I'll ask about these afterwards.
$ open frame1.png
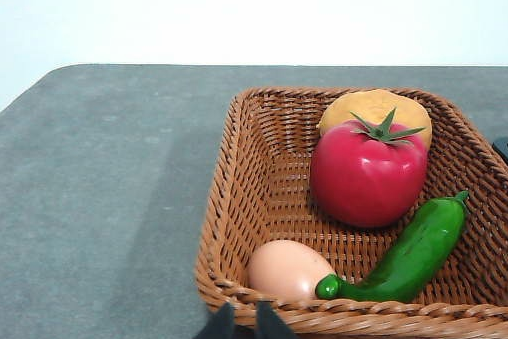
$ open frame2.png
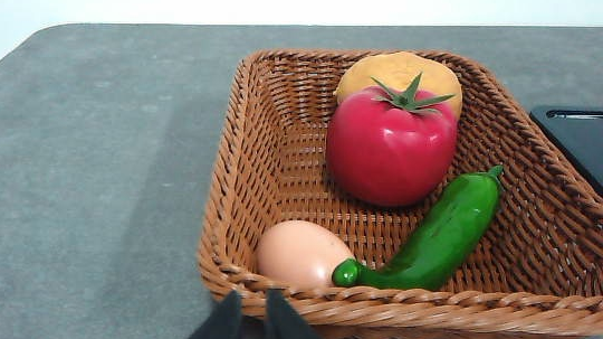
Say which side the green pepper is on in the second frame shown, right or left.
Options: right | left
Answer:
right
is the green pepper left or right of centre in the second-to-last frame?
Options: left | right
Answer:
right
